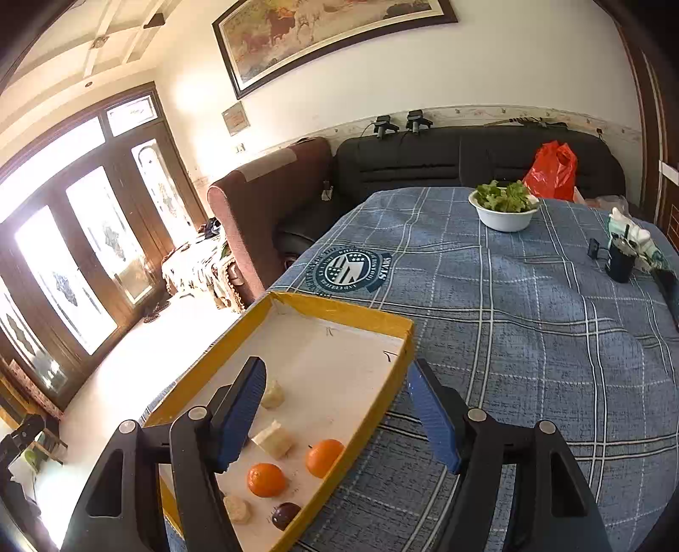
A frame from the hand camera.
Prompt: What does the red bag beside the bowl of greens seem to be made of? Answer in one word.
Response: Plastic

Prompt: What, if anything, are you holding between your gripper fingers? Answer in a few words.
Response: Nothing, they're empty

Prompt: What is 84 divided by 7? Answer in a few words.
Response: It's 12

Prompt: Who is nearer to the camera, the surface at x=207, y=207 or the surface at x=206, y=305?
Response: the surface at x=206, y=305

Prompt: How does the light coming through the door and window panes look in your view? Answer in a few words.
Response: Very bright and overexposed

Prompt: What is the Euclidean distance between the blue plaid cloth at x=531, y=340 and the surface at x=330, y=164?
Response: approx. 176.2 cm

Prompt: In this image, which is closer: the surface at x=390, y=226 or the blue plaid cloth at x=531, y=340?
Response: the blue plaid cloth at x=531, y=340

